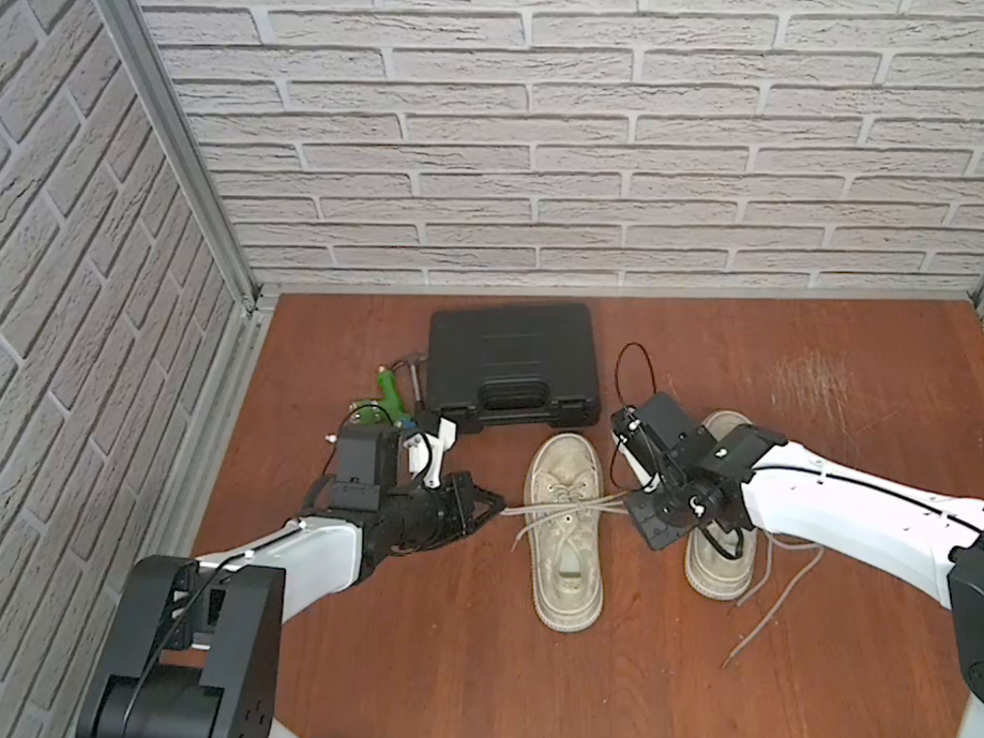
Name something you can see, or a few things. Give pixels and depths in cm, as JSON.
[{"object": "black plastic tool case", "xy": [532, 359], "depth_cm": 107.8}]
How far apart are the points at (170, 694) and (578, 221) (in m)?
0.857
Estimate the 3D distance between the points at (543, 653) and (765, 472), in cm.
39.8
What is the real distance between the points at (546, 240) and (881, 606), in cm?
68.8
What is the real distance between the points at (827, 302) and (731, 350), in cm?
19.4
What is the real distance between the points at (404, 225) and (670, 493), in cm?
65.2
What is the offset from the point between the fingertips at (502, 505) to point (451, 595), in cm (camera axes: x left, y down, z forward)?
6.1, 10.7, 0.1
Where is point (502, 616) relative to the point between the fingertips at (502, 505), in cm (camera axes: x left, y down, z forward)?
-0.2, 12.7, -1.6
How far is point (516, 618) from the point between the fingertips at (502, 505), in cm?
13.1
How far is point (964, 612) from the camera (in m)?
0.482
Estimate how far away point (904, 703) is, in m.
0.848
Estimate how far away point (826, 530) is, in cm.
58.3
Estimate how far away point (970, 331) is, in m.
1.195
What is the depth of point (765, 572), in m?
0.933
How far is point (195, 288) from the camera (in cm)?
112.9
